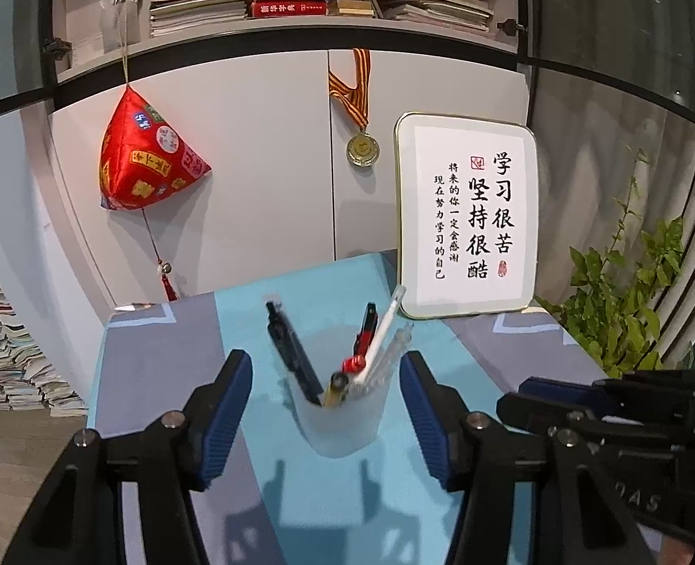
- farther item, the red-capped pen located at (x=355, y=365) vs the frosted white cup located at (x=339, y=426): frosted white cup
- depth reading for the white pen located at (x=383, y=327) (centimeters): 21.4
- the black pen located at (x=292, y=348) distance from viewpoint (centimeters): 21.1
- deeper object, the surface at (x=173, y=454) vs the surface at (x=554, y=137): surface at (x=554, y=137)
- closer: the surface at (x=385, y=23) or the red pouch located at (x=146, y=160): red pouch located at (x=146, y=160)
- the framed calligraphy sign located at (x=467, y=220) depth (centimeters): 35.4
